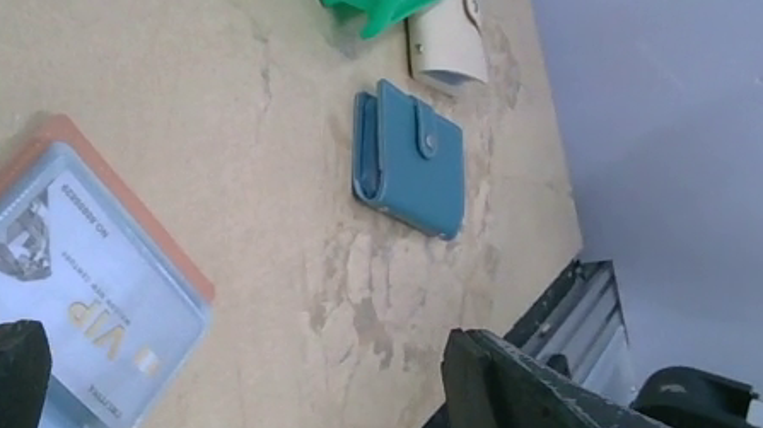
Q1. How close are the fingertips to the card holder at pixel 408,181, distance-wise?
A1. About 0.316 meters.

